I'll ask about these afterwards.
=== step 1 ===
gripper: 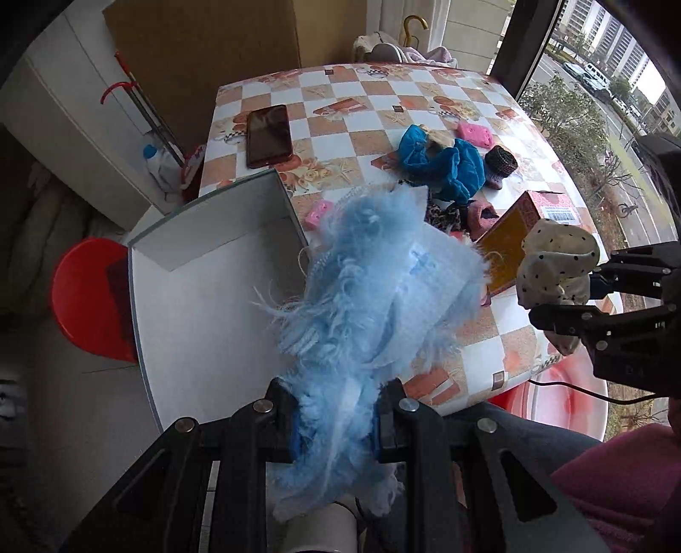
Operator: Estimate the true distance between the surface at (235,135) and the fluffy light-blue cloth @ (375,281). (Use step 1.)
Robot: 46.9 centimetres
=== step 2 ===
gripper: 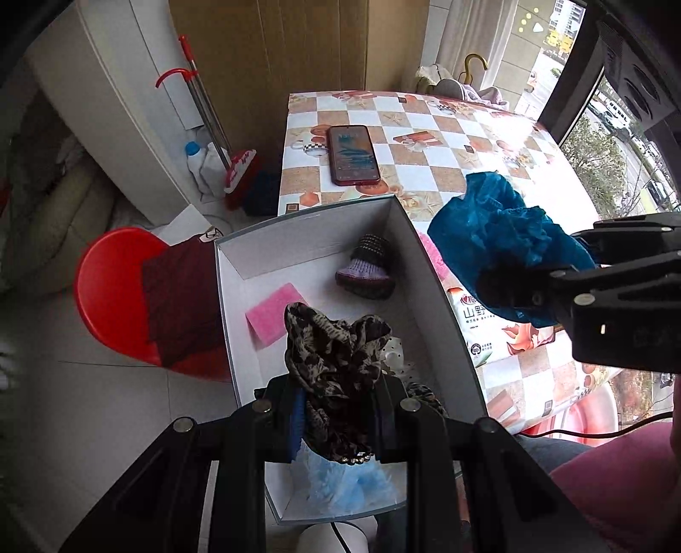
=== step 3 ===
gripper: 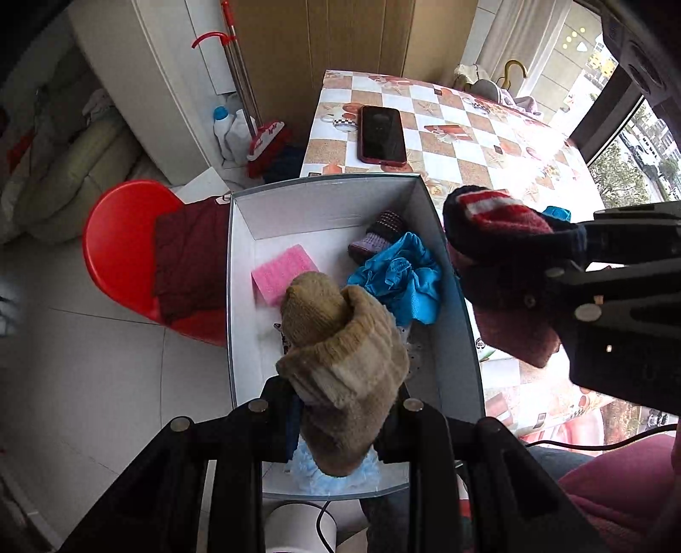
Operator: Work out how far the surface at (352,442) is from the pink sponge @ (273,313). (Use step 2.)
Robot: 21.5 centimetres
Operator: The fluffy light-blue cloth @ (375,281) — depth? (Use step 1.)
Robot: 7.8 centimetres
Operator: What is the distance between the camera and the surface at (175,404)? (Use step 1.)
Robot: 22.2 centimetres
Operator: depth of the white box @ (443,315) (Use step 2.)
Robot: 23.0 centimetres
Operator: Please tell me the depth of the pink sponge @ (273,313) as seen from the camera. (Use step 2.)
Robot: 29.5 centimetres
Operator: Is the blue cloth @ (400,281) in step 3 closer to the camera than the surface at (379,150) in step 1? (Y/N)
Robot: Y
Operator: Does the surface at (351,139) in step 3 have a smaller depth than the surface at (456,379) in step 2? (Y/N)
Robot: N
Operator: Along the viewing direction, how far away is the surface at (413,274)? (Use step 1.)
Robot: 8.2 centimetres
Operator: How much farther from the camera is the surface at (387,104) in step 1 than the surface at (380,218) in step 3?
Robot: 12.8 centimetres
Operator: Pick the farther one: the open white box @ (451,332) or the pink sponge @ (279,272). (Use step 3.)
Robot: the pink sponge
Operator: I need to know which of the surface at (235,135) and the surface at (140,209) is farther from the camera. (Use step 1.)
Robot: the surface at (140,209)
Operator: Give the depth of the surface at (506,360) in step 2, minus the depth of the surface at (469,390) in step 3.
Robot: 9.1 centimetres
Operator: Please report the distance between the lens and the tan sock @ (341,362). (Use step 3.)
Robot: 6.9 centimetres
